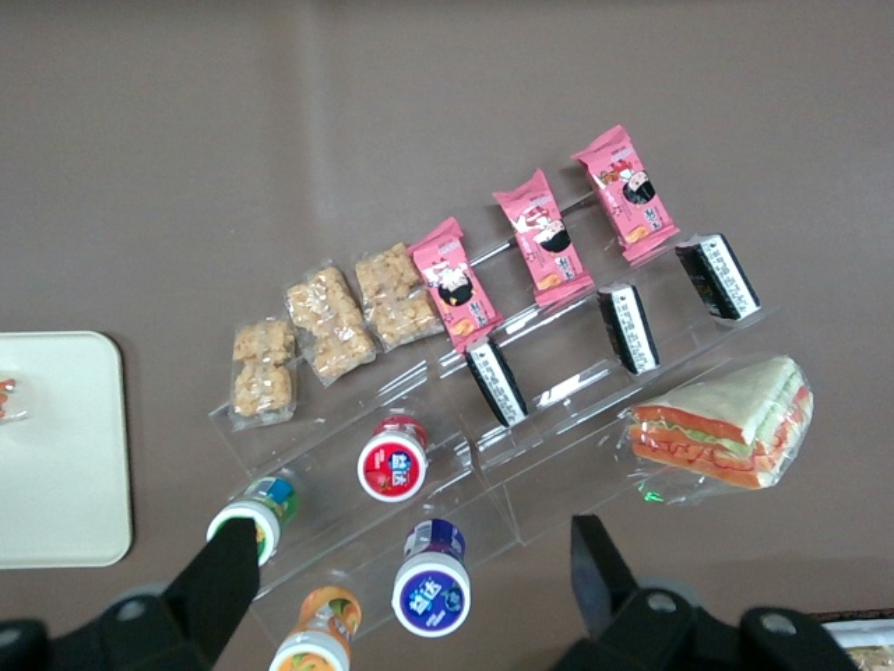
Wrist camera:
the packet @ (x=560, y=276) lateral side relative to the gripper: Right.
the sandwich @ (x=734, y=427) lateral side relative to the gripper: Right.
forward gripper travel left to the packet @ (x=560, y=276): 383 mm.
remaining stroke from the jaw tips to the sandwich @ (x=734, y=427): 193 mm.
in-hand camera vertical offset from the gripper axis to the packet @ (x=560, y=276): 64 mm up.
